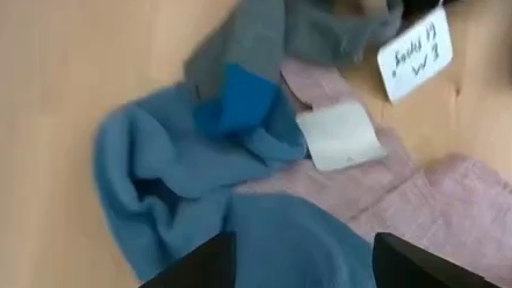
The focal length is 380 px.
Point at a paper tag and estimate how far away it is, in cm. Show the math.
Pixel: (415, 55)
Endpoints: (383, 79), (448, 32)
Span in pixels = √((448 - 383)² + (79 - 32)²) = 80 px
Actual span ≈ 4.9 cm
Depth = focal length × actual span / span in pixels = 380 × 4.9 / 80 = 23.3 cm
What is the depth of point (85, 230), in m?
0.22
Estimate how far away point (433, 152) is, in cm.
23.3
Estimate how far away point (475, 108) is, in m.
0.24
